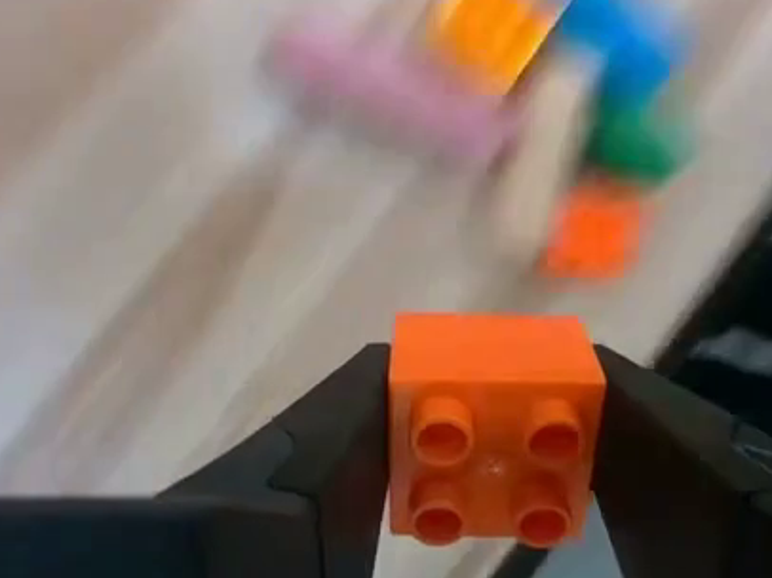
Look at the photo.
**the orange studded block located at (495, 377), width**
3.0 centimeters

**Report the depth value at the orange studded block located at (495, 377).**
8.6 centimeters

